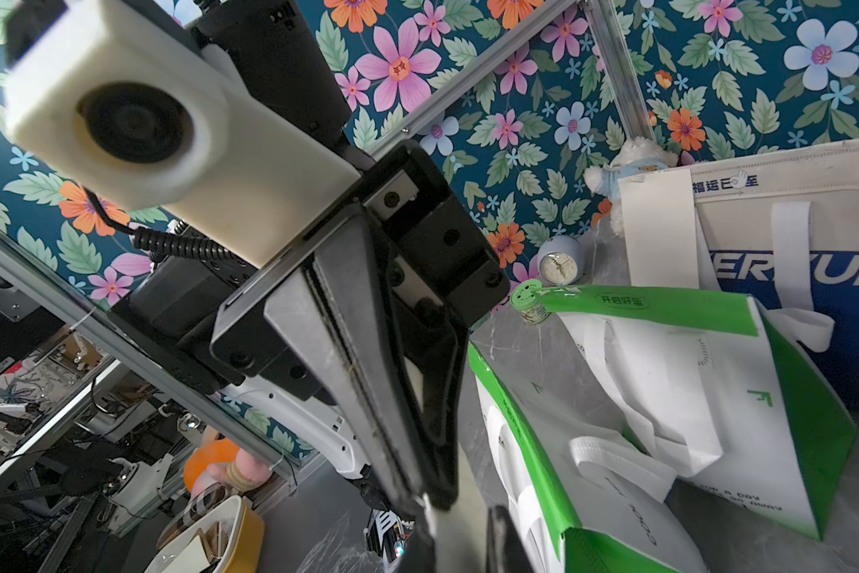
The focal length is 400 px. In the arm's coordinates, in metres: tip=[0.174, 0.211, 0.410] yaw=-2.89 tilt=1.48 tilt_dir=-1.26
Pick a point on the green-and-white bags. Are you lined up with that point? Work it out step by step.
Green-and-white bags: pixel (666, 387)
Spot straight below the gripper: (454, 529)
Gap right in the image ≈ 0.074 m
Gap up in the image ≈ 0.180 m
Image right, in the arm's axes = (cos(yaw), sin(yaw)) = (cos(-2.89), sin(-2.89)) = (-0.969, -0.249)
Image up, in the arm's axes = (-sin(yaw), cos(yaw)) = (0.249, -0.969)
Move = gap right × image right + gap up × image up = 0.074 × (-0.969, -0.249) + 0.180 × (0.249, -0.969) = (-0.027, -0.193) m
Goal = tip + move = (0.174, 0.211) + (-0.027, -0.193) = (0.147, 0.018) m
Length of the move = √((-0.027)² + (-0.193)²) = 0.195 m
Lined up (within 0.02 m)? 0.195 ≥ 0.02, so no
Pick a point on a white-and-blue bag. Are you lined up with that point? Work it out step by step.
White-and-blue bag: pixel (789, 250)
Spot straight below the gripper: (454, 529)
Gap right in the image ≈ 0.209 m
Gap up in the image ≈ 0.252 m
Image right, in the arm's axes = (cos(yaw), sin(yaw)) = (cos(-2.89), sin(-2.89)) = (-0.969, -0.249)
Image up, in the arm's axes = (-sin(yaw), cos(yaw)) = (0.249, -0.969)
Move = gap right × image right + gap up × image up = 0.209 × (-0.969, -0.249) + 0.252 × (0.249, -0.969) = (-0.140, -0.296) m
Goal = tip + move = (0.174, 0.211) + (-0.140, -0.296) = (0.034, -0.085) m
Length of the move = √((-0.140)² + (-0.296)²) = 0.327 m
Lined up (within 0.02 m)? 0.327 ≥ 0.02, so no
